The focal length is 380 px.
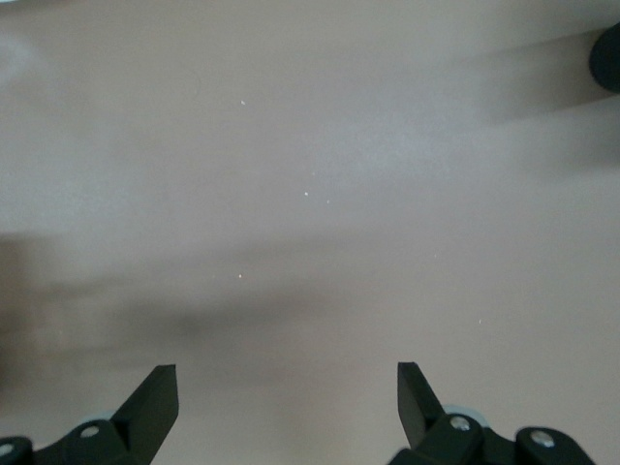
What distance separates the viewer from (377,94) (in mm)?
564

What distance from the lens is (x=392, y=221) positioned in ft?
1.919

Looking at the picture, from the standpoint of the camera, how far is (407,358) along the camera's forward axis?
610 mm

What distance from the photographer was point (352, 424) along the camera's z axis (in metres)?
0.631

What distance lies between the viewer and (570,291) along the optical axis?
0.576m

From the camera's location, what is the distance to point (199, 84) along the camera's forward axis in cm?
58.3

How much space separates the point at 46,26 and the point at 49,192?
0.262 metres

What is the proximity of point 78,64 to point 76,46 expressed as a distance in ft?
0.093

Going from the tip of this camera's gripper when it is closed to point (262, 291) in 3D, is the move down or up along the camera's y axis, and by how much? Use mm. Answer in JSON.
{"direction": "down", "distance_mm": 34}

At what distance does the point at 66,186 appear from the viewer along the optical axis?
0.620 metres

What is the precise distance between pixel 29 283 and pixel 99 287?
0.422 ft

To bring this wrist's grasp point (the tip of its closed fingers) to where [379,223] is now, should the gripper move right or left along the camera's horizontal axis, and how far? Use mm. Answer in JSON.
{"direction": "right", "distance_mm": 115}

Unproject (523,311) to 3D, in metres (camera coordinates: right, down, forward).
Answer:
(0.332, 0.122, 0.585)

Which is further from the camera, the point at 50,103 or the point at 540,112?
the point at 50,103

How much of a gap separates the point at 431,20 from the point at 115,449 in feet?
2.045

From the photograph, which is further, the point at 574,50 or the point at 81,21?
the point at 81,21

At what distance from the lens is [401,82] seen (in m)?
0.559

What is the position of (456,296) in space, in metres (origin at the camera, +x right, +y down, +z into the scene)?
(0.228, 0.099, 0.591)

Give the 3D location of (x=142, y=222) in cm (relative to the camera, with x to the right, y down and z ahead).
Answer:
(-28.0, -1.9, 61.7)

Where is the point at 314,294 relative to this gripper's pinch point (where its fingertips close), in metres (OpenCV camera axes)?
(0.014, 0.037, 0.445)

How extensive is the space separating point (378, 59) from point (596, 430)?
681mm

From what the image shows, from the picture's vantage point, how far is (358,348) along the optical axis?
61.4 centimetres

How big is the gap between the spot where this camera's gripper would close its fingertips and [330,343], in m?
0.471

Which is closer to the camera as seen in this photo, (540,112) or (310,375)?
(540,112)

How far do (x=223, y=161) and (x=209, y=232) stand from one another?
118 mm
